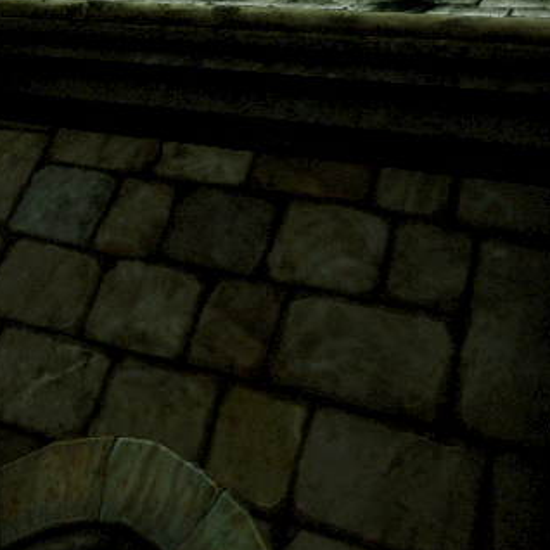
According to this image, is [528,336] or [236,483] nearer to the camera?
[528,336]

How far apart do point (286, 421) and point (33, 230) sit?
119 cm

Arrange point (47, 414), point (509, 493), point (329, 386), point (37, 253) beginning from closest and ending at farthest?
1. point (509, 493)
2. point (329, 386)
3. point (47, 414)
4. point (37, 253)

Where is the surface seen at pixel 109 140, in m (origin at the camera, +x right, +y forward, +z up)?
(-0.61, 2.18, 0.52)

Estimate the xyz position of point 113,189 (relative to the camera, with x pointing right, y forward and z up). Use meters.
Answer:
(-0.56, 2.10, 0.32)

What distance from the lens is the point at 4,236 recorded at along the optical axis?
2.20 metres

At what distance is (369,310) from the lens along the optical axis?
162 centimetres

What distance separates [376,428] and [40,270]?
128cm

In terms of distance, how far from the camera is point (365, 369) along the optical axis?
1.58 m

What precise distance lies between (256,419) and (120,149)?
1.12 meters

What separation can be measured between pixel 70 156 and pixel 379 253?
1273 millimetres

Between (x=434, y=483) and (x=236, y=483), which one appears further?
(x=236, y=483)

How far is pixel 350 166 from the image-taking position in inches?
69.8

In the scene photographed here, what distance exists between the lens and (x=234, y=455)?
5.44 ft

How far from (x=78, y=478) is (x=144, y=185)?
0.91 m

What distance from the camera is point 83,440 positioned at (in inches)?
72.3

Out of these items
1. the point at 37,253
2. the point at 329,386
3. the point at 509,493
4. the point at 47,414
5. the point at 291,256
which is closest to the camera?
the point at 509,493

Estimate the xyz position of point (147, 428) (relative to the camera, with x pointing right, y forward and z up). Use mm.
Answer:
(-341, 1779, -419)

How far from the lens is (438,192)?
5.35 ft

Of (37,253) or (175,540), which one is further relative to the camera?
(37,253)

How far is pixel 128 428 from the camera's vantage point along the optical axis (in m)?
1.80

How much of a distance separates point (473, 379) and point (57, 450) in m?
1.22

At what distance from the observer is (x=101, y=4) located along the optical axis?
2.05 m
